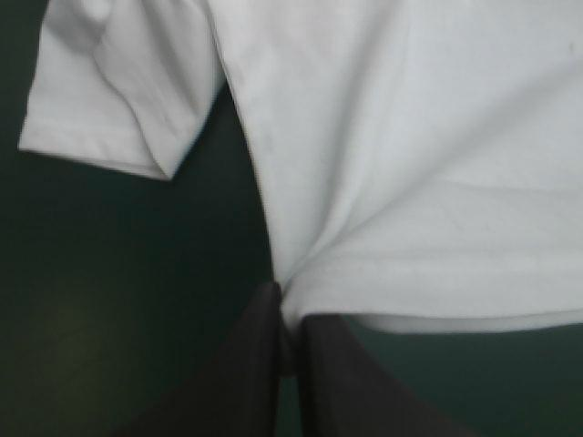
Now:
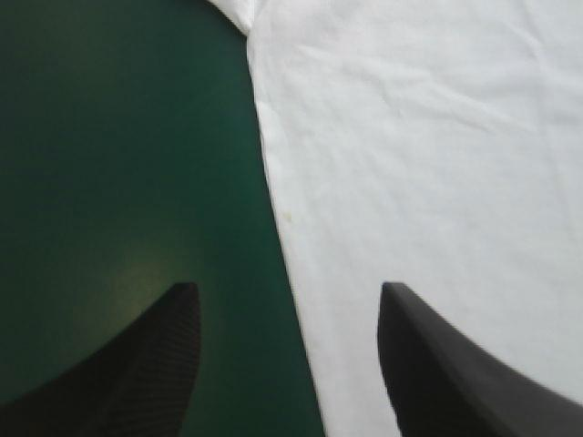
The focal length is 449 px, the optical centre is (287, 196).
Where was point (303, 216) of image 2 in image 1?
out of view
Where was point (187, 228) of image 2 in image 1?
out of view
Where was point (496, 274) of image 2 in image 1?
out of view
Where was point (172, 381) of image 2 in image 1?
on the gripper
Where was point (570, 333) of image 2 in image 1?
out of view
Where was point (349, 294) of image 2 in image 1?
out of view
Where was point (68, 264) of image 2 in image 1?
out of view
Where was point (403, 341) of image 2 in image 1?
on the gripper
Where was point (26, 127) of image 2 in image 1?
out of view
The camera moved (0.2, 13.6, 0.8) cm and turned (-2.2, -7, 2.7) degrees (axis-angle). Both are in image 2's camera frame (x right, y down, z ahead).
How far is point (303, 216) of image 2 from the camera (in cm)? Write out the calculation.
Match in image 1: out of view, so can't triangulate
Depth ≈ 23.2 cm
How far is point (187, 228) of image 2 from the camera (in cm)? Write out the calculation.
Match in image 1: out of view, so can't triangulate
Depth ≈ 25.1 cm
